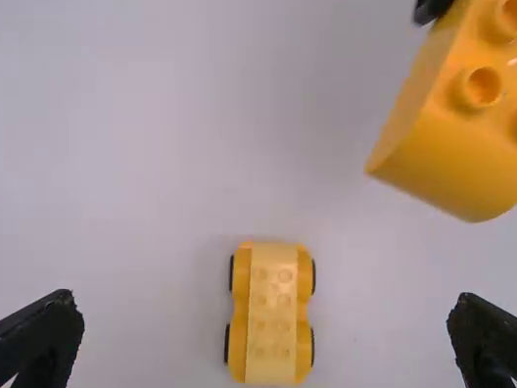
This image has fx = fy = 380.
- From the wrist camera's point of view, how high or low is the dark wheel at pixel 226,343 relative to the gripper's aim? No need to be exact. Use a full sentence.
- From the hand camera's perspective, the dark wheel at pixel 226,343 is offset from the gripper centerline by 15cm down.
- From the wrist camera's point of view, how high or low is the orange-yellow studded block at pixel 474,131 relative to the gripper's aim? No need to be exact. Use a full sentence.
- From the hand camera's perspective, the orange-yellow studded block at pixel 474,131 is offset from the gripper centerline by 5cm up.
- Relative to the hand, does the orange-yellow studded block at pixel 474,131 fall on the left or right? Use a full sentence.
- To bring the tool in line with the orange-yellow studded block at pixel 474,131, nudge it right.
